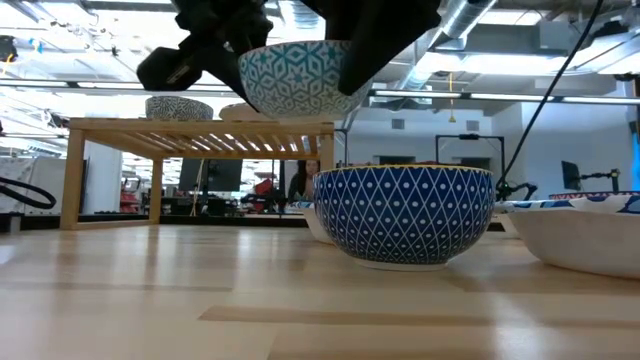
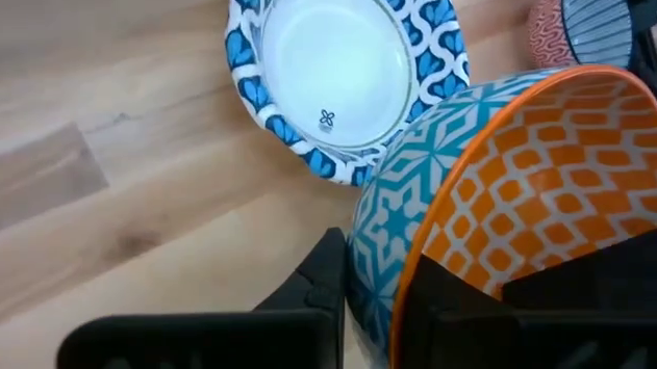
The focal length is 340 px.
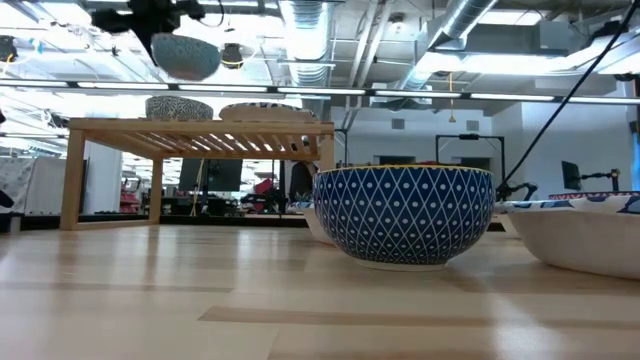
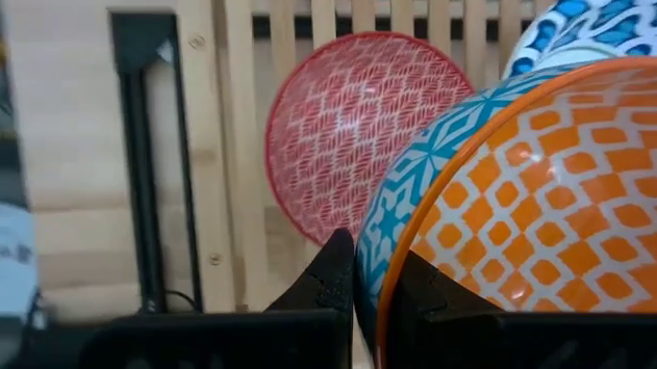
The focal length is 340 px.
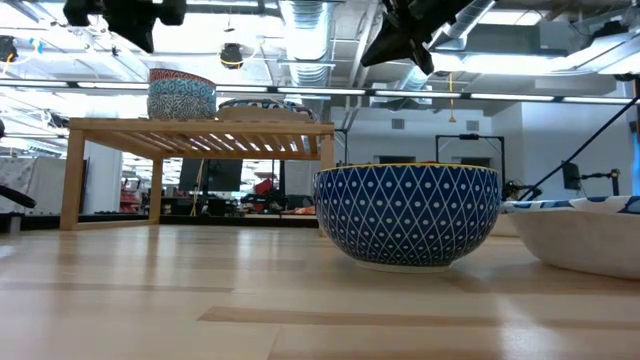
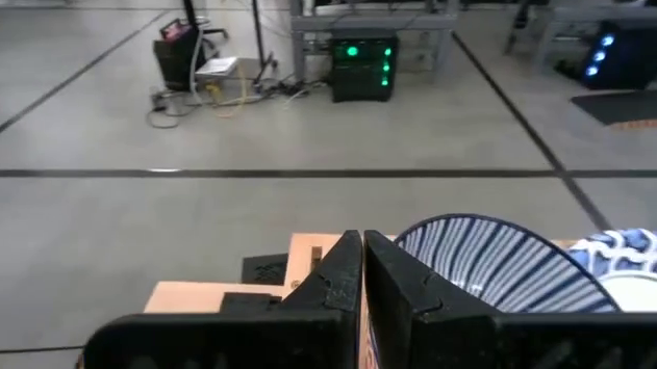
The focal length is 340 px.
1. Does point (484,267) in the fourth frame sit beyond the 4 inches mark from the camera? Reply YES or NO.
YES
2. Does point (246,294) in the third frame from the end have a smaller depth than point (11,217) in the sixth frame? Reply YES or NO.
YES
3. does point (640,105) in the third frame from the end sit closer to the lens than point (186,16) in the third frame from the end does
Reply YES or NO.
YES
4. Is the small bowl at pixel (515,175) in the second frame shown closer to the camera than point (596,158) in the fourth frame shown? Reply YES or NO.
NO
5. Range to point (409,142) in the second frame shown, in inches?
3.4 inches
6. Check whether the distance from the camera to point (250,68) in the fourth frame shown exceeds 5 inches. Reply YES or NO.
YES
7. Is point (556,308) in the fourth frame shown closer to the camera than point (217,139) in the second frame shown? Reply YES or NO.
YES
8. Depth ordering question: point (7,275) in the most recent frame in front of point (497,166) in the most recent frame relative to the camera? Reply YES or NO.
YES
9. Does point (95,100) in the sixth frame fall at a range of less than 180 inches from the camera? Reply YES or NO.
YES
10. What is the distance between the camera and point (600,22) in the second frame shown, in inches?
15.0 inches
